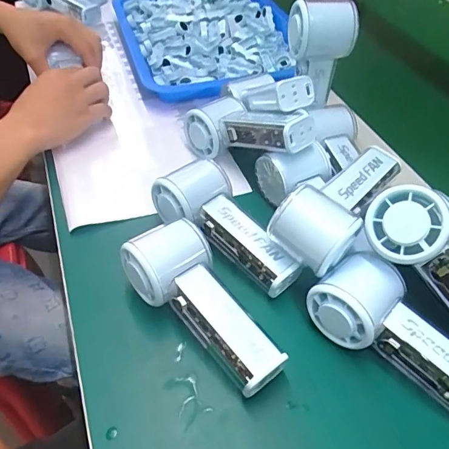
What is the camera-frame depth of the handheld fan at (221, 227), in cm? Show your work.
Edges: (177, 169), (274, 297)
Actual size across the line of sight ≈ 14.5 cm
Apparent size = √((274 - 177)² + (297 - 169)²) = 161 px
Focal length ≈ 440 px
Depth = focal length × actual size / apparent size = 440 × 14.5 / 161 = 39.6 cm
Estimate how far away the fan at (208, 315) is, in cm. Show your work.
Edges: (147, 230), (259, 390)
Actual size across the line of sight ≈ 15.4 cm
Apparent size = √((259 - 147)² + (390 - 230)²) = 195 px
Depth = focal length × actual size / apparent size = 440 × 15.4 / 195 = 34.7 cm
